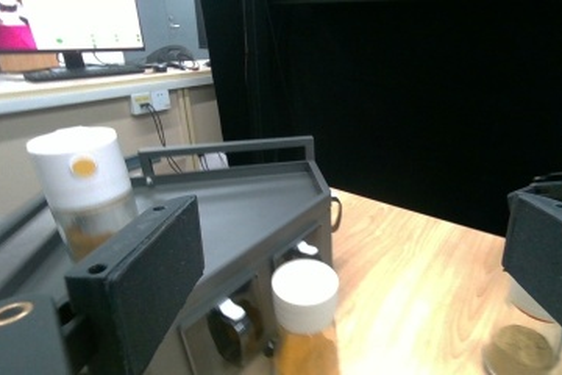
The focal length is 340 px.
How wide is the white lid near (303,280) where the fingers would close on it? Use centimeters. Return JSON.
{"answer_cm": 4.6}
